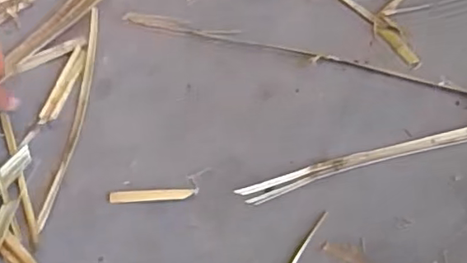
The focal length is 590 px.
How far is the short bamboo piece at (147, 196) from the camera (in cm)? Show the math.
Opposite edges: (108, 197), (195, 193)
True size ≈ 7.5 cm
Size in pixels = √((195 - 108)² + (197 - 193)²) = 87 px
Distance = focal length × true size / size in pixels = 590 × 7.5 / 87 = 50.9 cm
